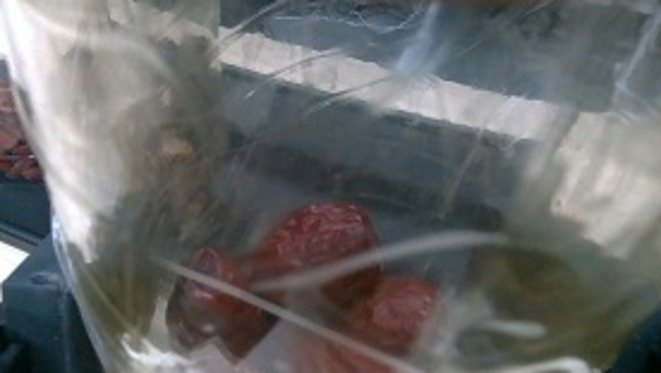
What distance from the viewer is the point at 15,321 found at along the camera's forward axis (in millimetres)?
64

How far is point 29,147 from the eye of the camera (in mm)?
244

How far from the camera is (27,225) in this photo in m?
0.24

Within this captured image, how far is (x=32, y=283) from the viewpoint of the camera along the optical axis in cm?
6.4

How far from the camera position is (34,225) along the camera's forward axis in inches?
9.40
